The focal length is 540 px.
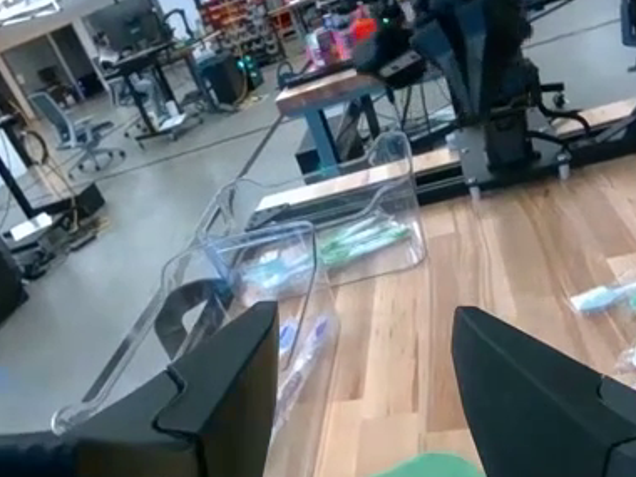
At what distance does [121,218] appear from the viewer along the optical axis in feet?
14.351

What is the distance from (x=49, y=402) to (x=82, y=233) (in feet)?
6.988

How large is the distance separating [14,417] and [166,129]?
4.347 m

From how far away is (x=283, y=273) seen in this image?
63.9cm

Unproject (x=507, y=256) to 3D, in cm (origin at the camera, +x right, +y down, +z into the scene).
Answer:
(19.4, 1.9, 55.2)

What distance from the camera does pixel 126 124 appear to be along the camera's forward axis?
602.1 centimetres

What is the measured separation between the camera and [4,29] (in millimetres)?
5111

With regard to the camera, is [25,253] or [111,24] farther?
[111,24]

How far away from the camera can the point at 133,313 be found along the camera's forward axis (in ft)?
9.332

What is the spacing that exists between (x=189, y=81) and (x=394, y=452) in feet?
20.677

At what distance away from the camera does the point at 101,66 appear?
18.656 feet

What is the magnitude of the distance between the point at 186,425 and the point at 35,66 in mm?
6302

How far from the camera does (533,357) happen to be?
0.265ft

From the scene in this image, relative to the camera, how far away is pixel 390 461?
38.3 centimetres

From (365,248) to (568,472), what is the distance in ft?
1.905

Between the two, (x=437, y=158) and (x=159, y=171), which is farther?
(x=159, y=171)

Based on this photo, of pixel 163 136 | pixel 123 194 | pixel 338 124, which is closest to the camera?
pixel 338 124

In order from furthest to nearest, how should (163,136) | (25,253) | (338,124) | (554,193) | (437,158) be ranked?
(163,136)
(25,253)
(338,124)
(437,158)
(554,193)

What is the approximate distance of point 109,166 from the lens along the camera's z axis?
5.778 metres

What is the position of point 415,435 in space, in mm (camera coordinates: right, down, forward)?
(72, 145, 395)

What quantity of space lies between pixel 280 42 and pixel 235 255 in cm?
570.8

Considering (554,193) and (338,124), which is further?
(338,124)

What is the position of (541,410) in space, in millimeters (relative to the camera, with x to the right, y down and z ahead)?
(30, 23, 72)
